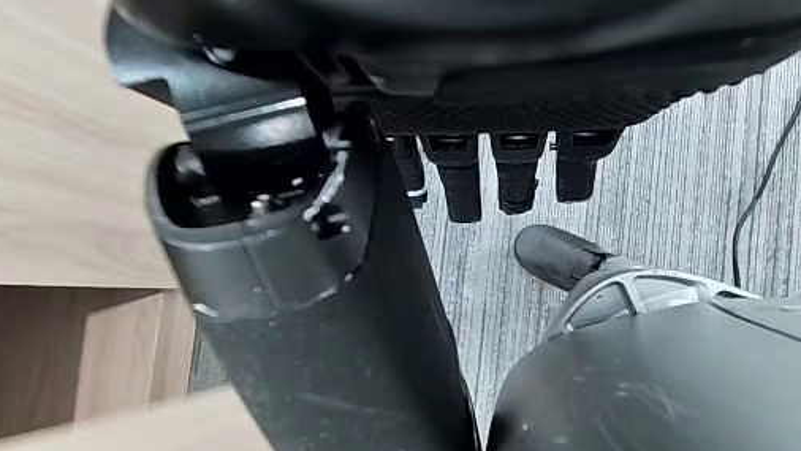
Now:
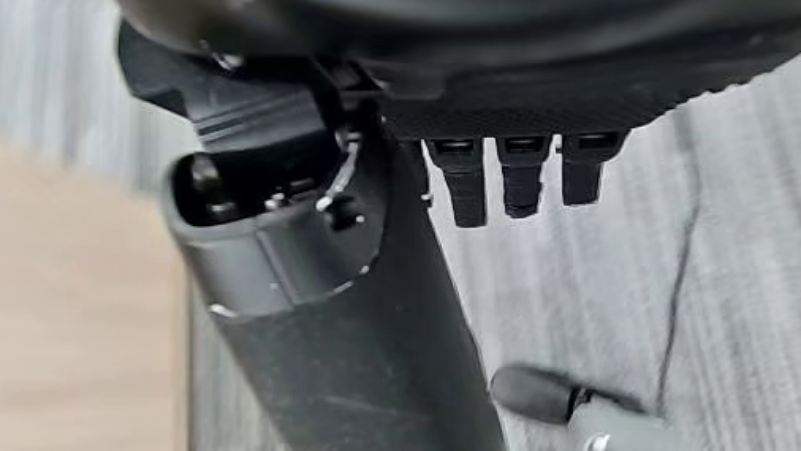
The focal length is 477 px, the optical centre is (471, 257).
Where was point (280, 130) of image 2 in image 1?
moved
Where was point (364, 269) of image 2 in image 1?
moved
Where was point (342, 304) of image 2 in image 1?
on the gripper
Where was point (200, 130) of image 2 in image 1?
on the gripper
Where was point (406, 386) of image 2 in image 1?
on the gripper
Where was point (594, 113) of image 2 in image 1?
on the gripper
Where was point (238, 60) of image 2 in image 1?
on the gripper
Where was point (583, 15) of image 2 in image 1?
on the gripper
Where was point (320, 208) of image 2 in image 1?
moved
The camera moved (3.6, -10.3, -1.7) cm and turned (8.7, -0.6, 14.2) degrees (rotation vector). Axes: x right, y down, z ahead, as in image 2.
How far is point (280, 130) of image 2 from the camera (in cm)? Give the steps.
In image 1: it moved, so can't triangulate
Depth by eye: about 6.0 cm
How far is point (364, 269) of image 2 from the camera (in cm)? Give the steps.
In image 1: it moved, so can't triangulate
Depth by eye: about 6.5 cm
